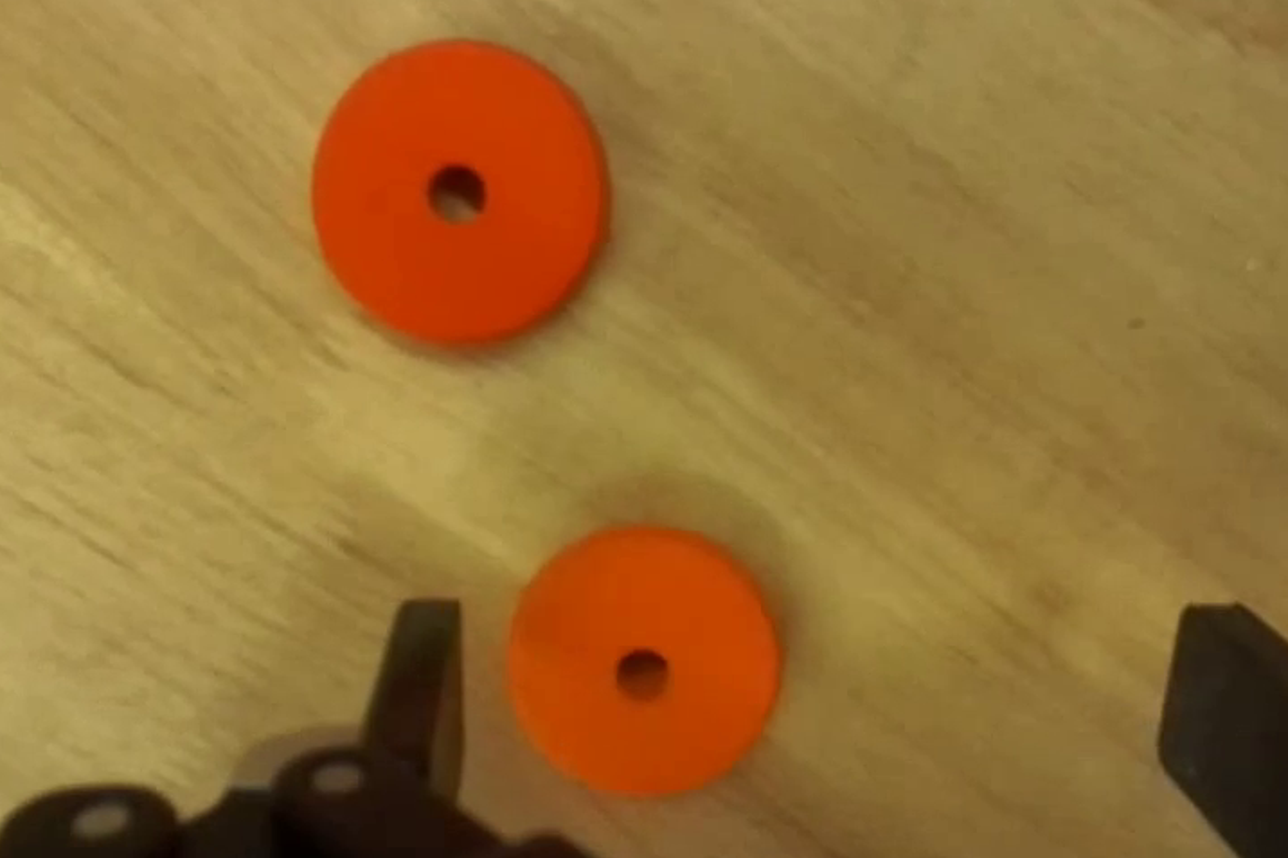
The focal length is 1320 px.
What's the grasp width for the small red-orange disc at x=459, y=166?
4 cm
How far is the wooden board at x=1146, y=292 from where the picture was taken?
17 cm
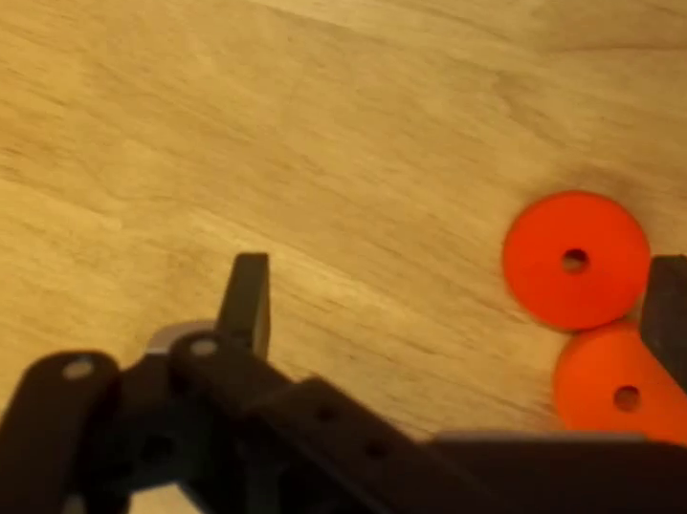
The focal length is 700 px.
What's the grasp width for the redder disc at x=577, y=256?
4 cm
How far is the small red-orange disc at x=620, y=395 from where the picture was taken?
19 cm
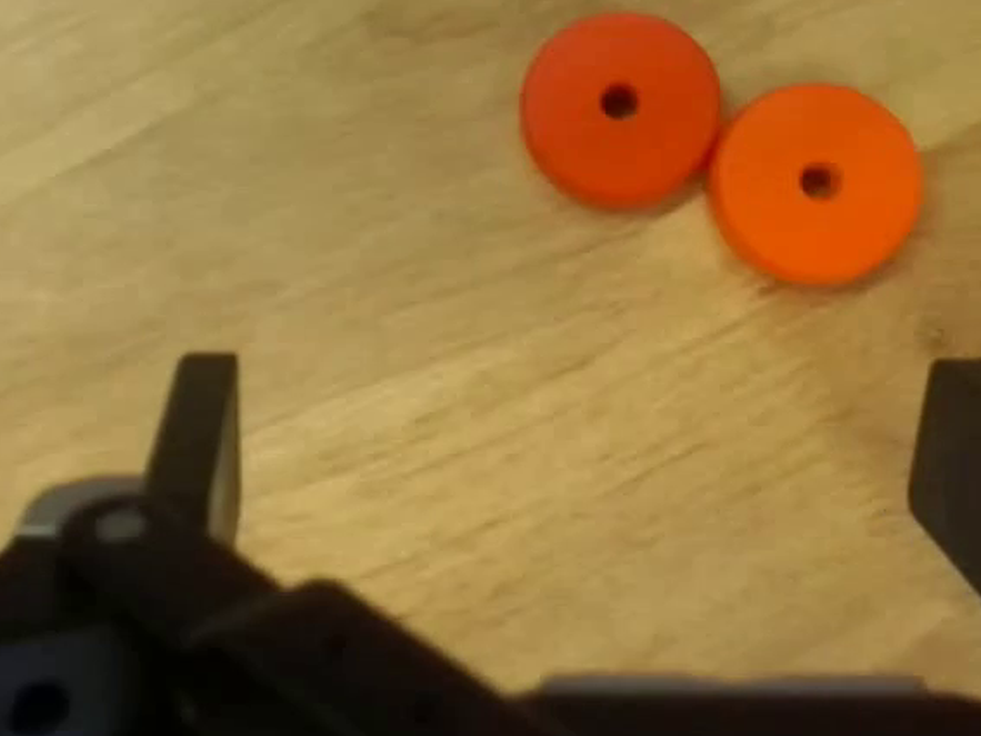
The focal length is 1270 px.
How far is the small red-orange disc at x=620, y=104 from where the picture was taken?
24 cm
